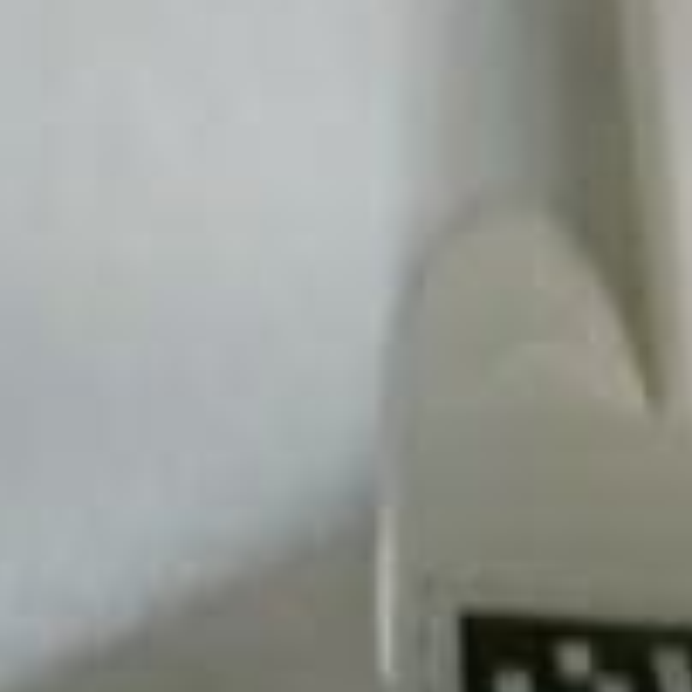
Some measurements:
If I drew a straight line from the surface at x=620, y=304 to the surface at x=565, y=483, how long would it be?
Approx. 5.1 cm
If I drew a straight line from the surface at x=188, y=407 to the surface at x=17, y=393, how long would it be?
Approx. 2.1 cm
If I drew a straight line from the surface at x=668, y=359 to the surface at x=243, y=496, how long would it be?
Approx. 5.6 cm
